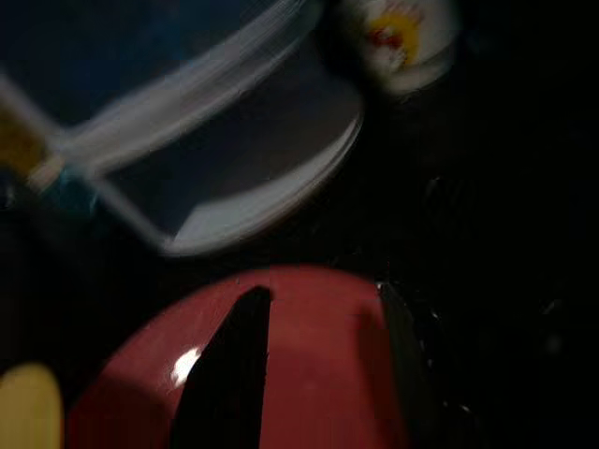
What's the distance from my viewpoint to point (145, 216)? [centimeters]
27.5 cm or so.
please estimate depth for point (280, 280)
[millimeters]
That's 221 mm.
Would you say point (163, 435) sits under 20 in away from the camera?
yes
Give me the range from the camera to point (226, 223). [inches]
The depth is 11.1 in.
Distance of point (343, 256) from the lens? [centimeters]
It's 23.2 cm away.
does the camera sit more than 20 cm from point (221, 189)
yes
